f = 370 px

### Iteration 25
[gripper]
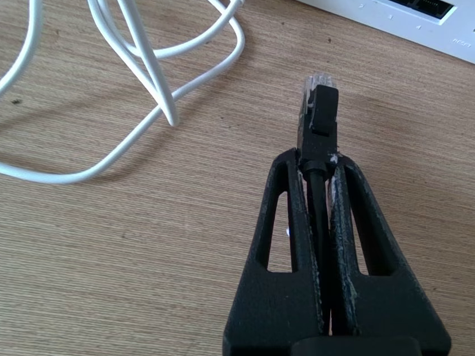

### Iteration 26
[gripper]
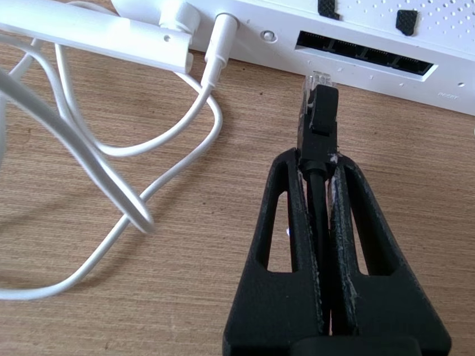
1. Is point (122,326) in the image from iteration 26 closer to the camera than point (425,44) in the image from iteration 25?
Yes.
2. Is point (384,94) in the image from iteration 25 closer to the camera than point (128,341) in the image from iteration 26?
No.
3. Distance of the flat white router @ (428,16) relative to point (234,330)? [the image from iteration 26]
4.9 in.
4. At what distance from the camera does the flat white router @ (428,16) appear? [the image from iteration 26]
4.9 in.
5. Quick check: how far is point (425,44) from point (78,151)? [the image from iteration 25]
5.8 in.
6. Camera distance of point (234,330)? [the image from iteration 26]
2.7 in.
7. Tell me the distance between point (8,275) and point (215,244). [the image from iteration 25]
2.5 in.
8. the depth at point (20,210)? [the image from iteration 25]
4.9 in.
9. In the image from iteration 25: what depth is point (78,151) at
5.1 in.
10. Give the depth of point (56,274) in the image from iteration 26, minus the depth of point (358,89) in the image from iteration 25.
-0.9 in.
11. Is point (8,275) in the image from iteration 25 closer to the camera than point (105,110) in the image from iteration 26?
Yes.
